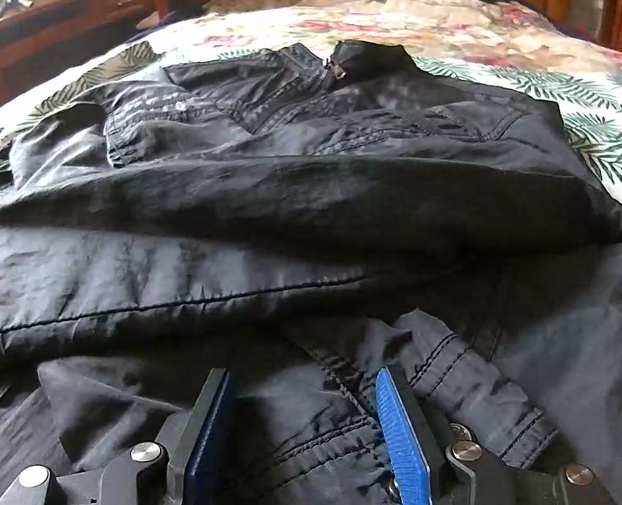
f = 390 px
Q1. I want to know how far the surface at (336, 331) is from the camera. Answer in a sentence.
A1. In camera coordinates, the surface at (336, 331) has a depth of 0.128 m.

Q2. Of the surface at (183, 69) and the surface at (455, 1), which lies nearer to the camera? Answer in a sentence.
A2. Of the surface at (183, 69) and the surface at (455, 1), the shallower in depth is the surface at (183, 69).

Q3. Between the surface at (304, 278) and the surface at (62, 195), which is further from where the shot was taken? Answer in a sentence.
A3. Of the surface at (62, 195) and the surface at (304, 278), the one farther from the camera is the surface at (62, 195).

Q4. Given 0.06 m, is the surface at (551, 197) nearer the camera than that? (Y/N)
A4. N

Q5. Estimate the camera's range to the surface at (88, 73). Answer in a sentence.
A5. In this image, the depth of the surface at (88, 73) is roughly 0.507 m.

